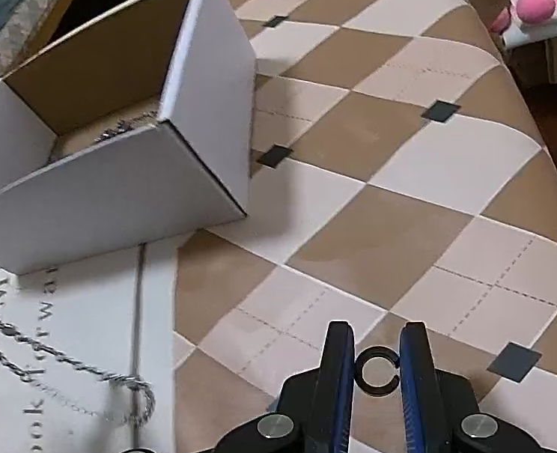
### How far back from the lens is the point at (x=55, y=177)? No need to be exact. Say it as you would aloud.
one hundred eighty-six millimetres

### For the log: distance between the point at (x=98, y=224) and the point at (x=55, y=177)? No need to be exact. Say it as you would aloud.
forty millimetres

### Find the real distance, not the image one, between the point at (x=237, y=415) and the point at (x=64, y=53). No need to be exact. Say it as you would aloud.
two hundred forty-two millimetres

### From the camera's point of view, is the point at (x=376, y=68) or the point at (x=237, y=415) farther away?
the point at (x=376, y=68)

